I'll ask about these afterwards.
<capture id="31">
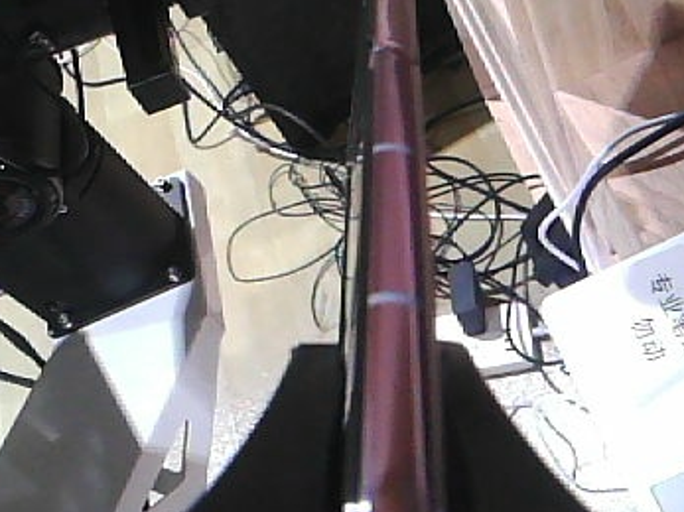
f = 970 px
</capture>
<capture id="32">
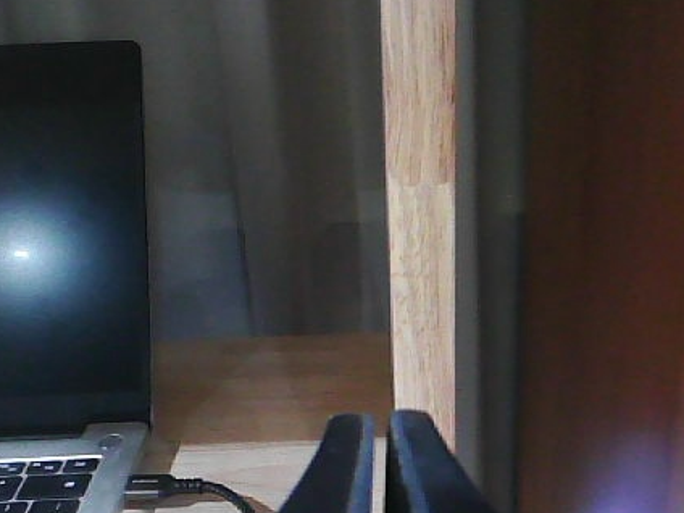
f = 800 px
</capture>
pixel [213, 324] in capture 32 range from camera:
60.0 cm
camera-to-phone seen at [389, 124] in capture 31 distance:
12.5 cm
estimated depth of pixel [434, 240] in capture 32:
21.8 cm
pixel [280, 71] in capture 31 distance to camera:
142.5 cm
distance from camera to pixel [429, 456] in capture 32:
9.9 cm
